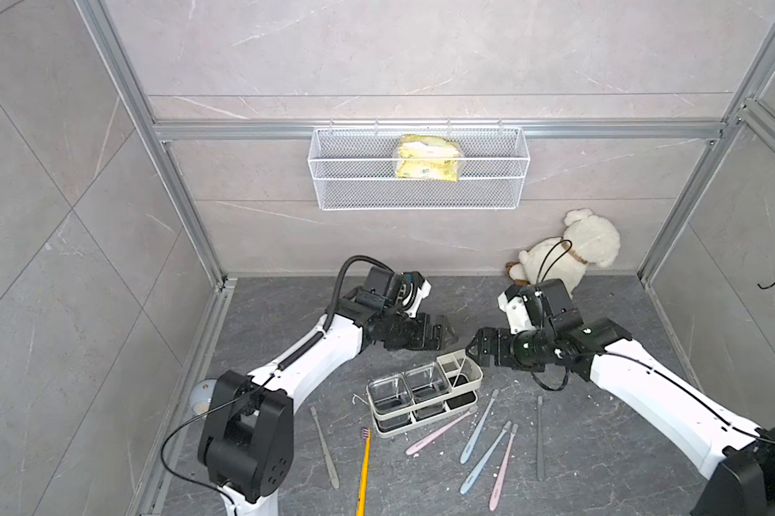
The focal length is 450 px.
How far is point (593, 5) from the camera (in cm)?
78.4
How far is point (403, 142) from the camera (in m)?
0.896
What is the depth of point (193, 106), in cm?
91.8
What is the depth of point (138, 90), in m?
0.870
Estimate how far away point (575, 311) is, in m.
0.658
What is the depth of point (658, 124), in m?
0.938
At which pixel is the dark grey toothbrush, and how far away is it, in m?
(541, 455), 0.906 m
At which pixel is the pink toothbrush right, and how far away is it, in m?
(498, 478), 0.876 m
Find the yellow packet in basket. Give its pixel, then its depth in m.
(424, 157), 0.891 m
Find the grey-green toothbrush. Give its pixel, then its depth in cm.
(330, 463), 89.4 cm
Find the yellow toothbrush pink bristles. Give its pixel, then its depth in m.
(360, 514), 0.831 m
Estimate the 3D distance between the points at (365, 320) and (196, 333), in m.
0.717
